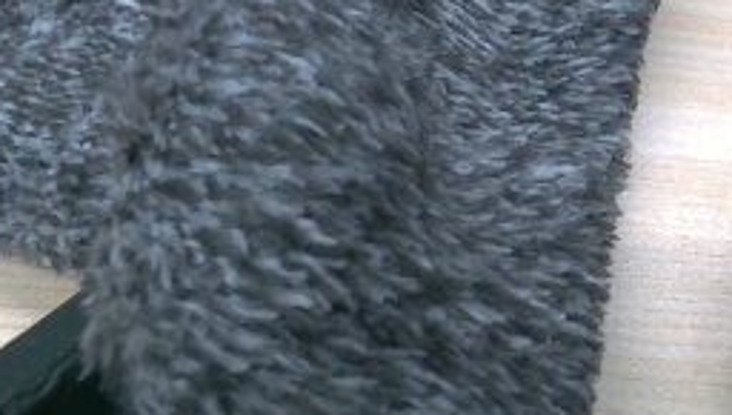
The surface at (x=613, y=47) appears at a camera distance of 100 mm.
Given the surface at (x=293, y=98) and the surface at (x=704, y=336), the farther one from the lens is the surface at (x=704, y=336).
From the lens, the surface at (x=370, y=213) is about 65 mm away.
